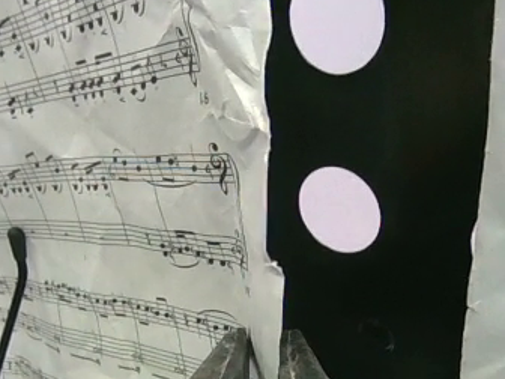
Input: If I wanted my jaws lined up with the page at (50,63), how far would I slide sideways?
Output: left by 2.4 in
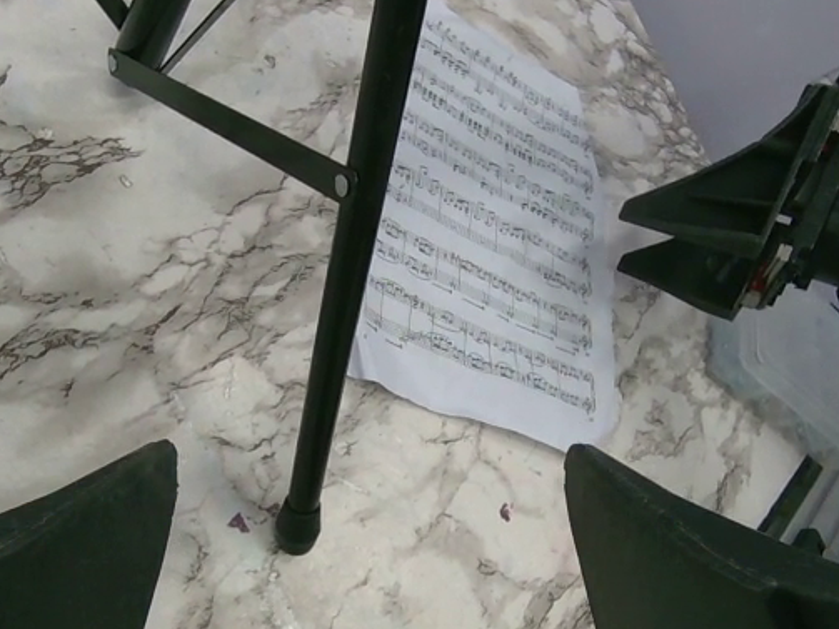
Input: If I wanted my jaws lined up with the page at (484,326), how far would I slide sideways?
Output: right by 2.3 in
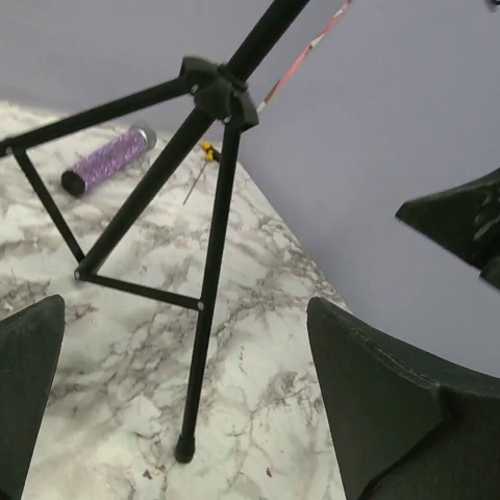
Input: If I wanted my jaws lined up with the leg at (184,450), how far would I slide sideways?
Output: left by 0.4 in
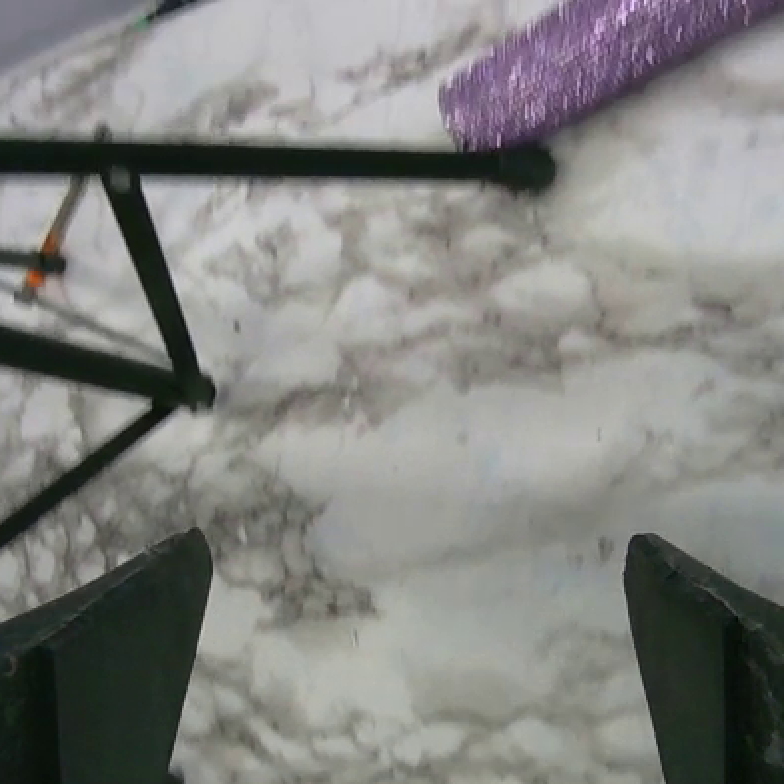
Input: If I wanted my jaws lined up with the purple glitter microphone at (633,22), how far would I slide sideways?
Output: right by 2.9 in
